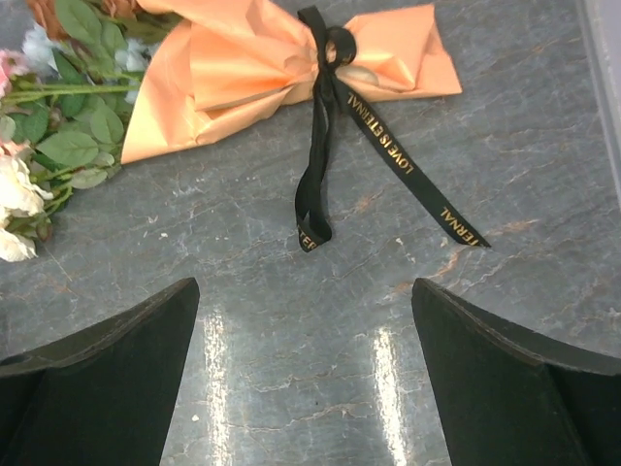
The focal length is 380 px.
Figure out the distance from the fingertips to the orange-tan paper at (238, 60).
0.321 meters.
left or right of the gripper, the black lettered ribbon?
Right.
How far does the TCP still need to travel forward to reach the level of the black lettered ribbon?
0.296 meters.
